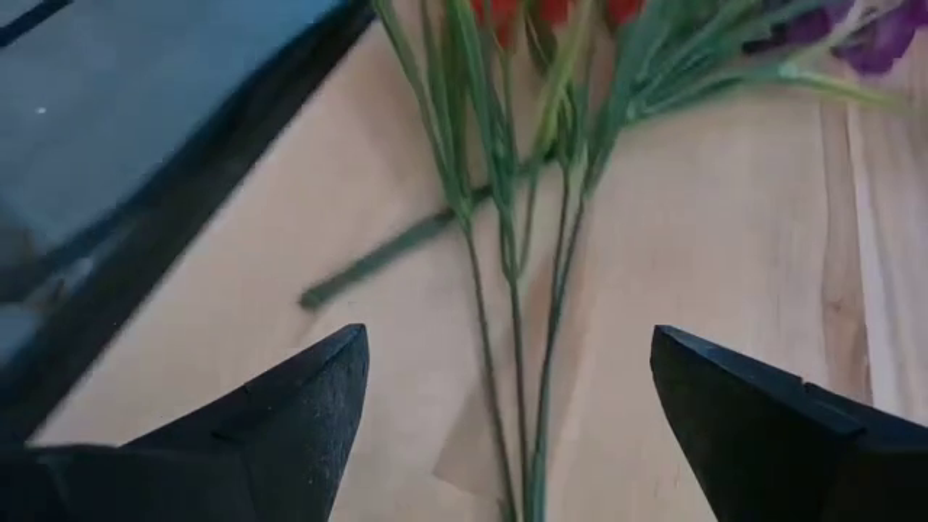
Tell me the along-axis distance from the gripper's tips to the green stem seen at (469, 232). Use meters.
About 0.066 meters.
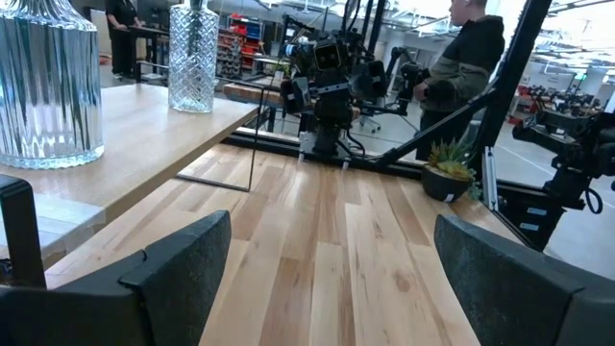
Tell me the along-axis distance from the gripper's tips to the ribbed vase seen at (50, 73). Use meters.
About 0.091 meters.
